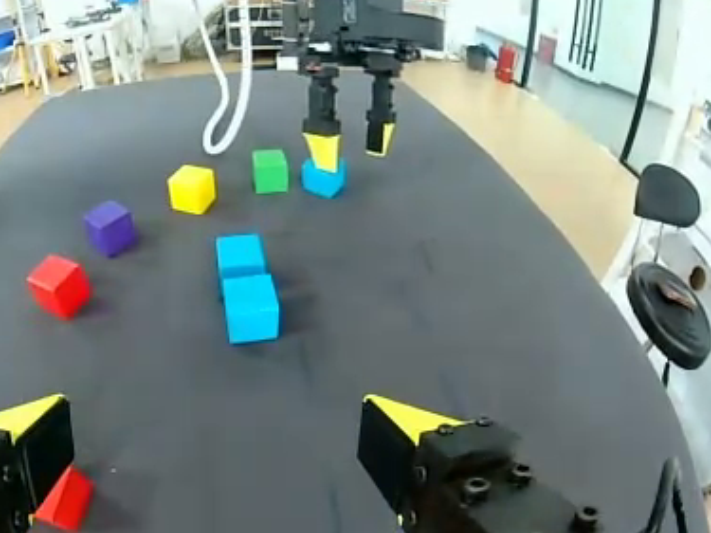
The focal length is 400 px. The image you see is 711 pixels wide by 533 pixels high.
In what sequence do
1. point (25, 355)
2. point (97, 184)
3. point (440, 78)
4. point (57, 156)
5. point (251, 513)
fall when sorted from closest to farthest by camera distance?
point (251, 513) < point (25, 355) < point (97, 184) < point (57, 156) < point (440, 78)

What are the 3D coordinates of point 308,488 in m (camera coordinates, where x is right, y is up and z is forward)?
(-0.017, -0.111, 0.179)

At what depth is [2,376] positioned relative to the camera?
173 millimetres

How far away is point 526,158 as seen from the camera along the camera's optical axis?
2.423 m

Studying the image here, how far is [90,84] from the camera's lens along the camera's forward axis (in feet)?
7.271

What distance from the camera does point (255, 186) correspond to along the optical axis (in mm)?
370

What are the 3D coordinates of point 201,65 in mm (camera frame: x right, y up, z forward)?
(-1317, 1899, 3201)

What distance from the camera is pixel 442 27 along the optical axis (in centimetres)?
29.1

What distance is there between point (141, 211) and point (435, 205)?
278 millimetres

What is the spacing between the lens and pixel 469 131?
2594 millimetres

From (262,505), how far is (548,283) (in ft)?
0.938

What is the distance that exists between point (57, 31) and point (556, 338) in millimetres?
2605

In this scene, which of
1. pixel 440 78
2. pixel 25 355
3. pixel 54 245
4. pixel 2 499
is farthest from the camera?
pixel 440 78

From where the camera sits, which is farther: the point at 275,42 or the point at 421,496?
the point at 275,42

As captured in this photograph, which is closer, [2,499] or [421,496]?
[2,499]

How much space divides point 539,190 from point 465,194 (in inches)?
78.56

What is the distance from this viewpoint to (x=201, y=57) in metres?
3.404

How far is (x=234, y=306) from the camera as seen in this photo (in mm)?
221

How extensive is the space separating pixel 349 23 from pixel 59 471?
348 millimetres

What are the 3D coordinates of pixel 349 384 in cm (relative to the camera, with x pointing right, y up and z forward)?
(-0.1, -6.8, 23.0)

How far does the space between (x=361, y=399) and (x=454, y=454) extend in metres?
0.159

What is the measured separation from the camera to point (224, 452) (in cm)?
18.4

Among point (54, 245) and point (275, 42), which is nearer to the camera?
point (54, 245)
